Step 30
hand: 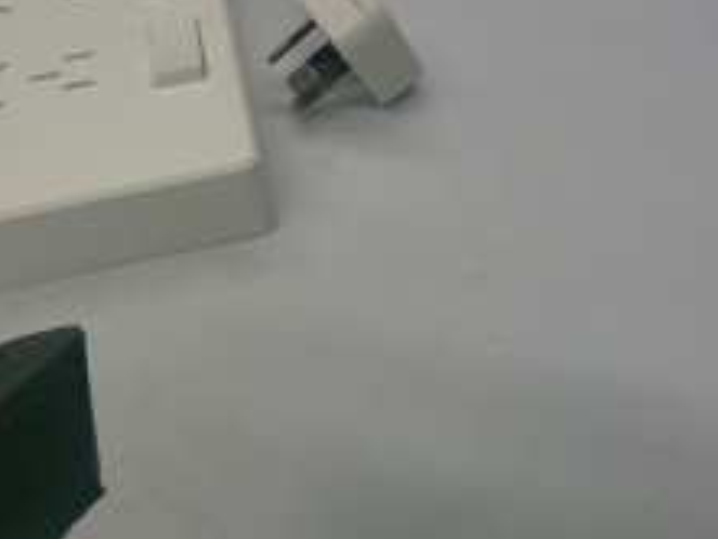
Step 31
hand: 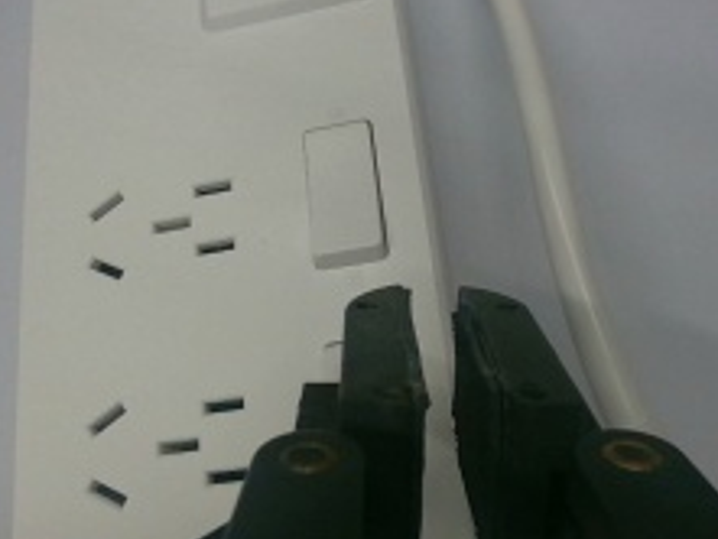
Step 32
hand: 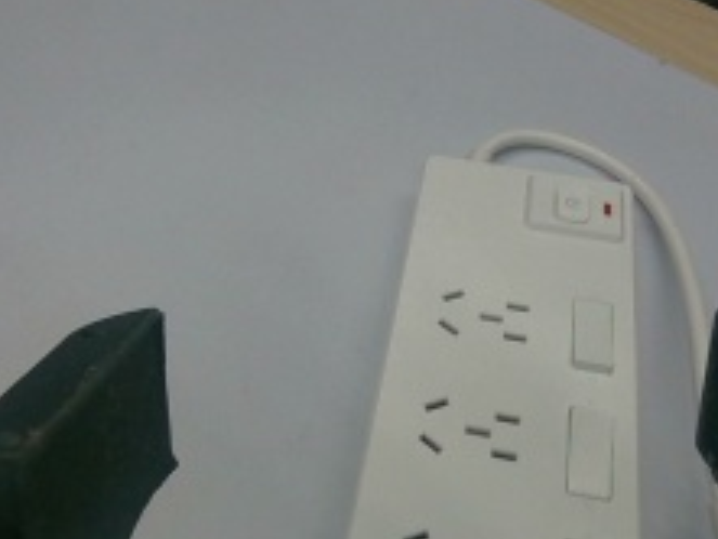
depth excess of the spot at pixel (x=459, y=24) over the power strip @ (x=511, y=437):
0.171 meters.
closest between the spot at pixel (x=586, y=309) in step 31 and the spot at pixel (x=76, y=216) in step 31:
The spot at pixel (x=586, y=309) in step 31.
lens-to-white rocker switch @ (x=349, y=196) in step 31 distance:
0.136 meters.
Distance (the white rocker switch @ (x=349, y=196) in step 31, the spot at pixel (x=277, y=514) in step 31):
0.082 meters.
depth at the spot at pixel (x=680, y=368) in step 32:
0.264 meters.
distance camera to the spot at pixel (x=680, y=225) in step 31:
0.146 meters.
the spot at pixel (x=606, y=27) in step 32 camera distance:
0.425 meters.
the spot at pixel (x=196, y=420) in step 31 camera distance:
0.129 meters.
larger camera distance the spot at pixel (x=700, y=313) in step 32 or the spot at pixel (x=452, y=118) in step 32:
The spot at pixel (x=452, y=118) in step 32.
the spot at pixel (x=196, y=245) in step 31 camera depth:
0.141 meters.
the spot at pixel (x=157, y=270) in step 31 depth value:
0.141 meters.
